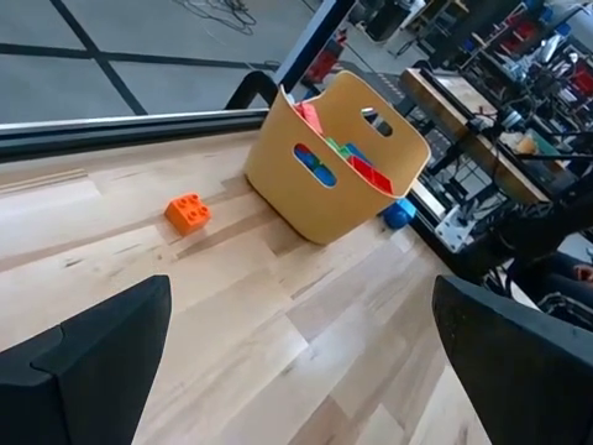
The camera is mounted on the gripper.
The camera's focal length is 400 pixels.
[request] Range to pixel [341, 320]? (Unit: metres) A rough figure will do. Leave out the unit.
[reply] 0.4
[request] Does pixel [127, 62] sit beyond the 3 m mark from the camera?
[reply] No.
[request] Let me check the distance from pixel [127, 62] to pixel [157, 62]. (Unit: metres) A rough figure will do. Leave out the unit.
[reply] 0.2
[request] Estimate, in the real 3D scene, the distance from pixel [285, 22] to pixel [426, 371]. (Unit: metres) A rough figure will do. Leave out the unit.
[reply] 4.2
[request] Pixel [157, 62] — depth? (Unit: metres) A rough figure will do. Leave out the unit.
[reply] 2.2
